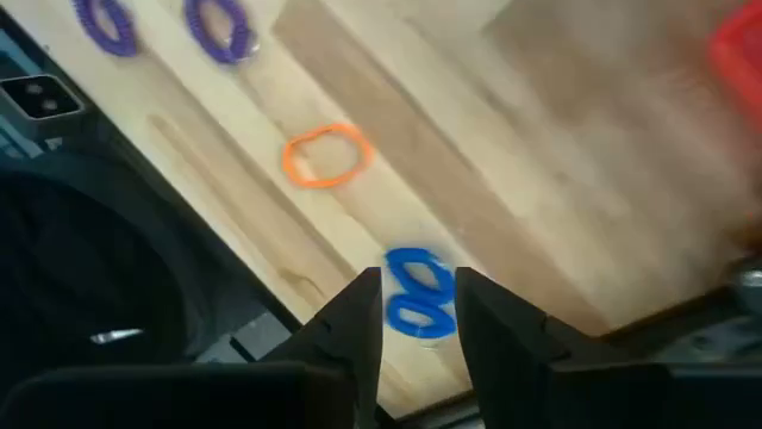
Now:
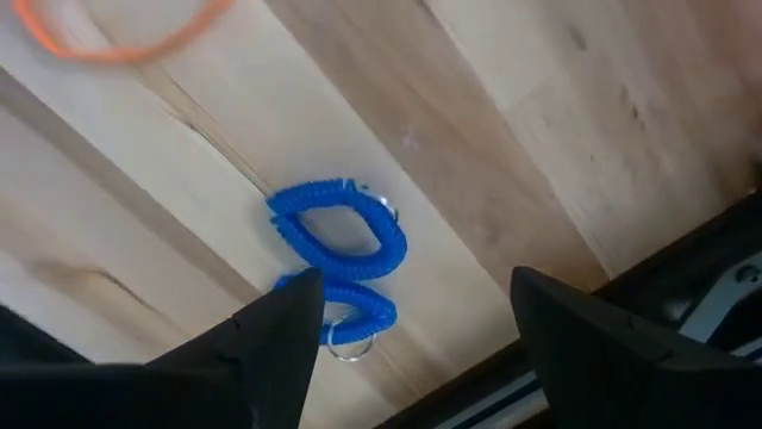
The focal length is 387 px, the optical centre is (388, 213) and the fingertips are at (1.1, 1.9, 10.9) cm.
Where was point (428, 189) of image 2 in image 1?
[475, 257]
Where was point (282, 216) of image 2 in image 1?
[393, 264]
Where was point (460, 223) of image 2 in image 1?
[497, 278]
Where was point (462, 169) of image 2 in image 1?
[495, 247]
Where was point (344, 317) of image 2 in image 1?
[425, 323]
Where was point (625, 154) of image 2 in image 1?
[610, 248]
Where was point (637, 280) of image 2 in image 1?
[629, 333]
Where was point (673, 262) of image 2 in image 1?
[652, 326]
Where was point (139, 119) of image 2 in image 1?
[330, 212]
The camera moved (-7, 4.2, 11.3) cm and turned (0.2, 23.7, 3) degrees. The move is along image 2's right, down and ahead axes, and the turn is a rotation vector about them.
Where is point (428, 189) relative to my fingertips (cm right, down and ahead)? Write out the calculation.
Same point in image 1: (475, 257)
Lens distortion: small
Without the rotation = (475, 257) rotated by (-0.2, -23.7, -3) degrees = (315, 258)
Disparity in x = 315 - 428 = -113 px
Pixels from centre = 315 - 388 = -73 px
Depth = (focal length * move right - pixels from centre * move ahead) / disparity = (387 * (-7) - (-73) * 11.3) / (-113) = (-2709 - (-824.9)) / (-113) = -1884.1 / (-113) = 16.7 cm
Right of the camera = (x - centre x) * depth / focal length = (428 - 388) * 16.7 / 387 = 1.7 cm
Down from the camera = (y - centre y) * depth / focal length = (189 - 213) * 16.7 / 387 = -1.0 cm
Offset = (right, down, depth) - fingertips = (1.7, -1.0, 16.7) - (1.1, 1.9, 10.9) = (0.6, -2.9, 5.8) cm
Between the fingers? no
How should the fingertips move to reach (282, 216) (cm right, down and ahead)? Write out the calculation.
Same point in image 1: (393, 264)
Lens distortion: small
Without the rotation = (393, 264) rotated by (-0.2, -23.7, -3) degrees = (227, 274)
Disparity in y = 274 - 216 = 58 px
Pixels from centre = 274 - 213 = 61 px
Depth = (focal length * move down - pixels from centre * move ahead) / disparity = (387 * 4.2 - 61 * 11.3) / 58 = (1625.4 - 689.3) / 58 = 936.1 / 58 = 16.1 cm
Right of the camera = (x - centre x) * depth / focal length = (282 - 388) * 16.1 / 387 = -4.4 cm
Down from the camera = (y - centre y) * depth / focal length = (216 - 213) * 16.1 / 387 = 0.1 cm
Offset = (right, down, depth) - fingertips = (-4.4, 0.1, 16.1) - (1.1, 1.9, 10.9) = (-5.5, -1.8, 5.2) cm
Between the fingers? no
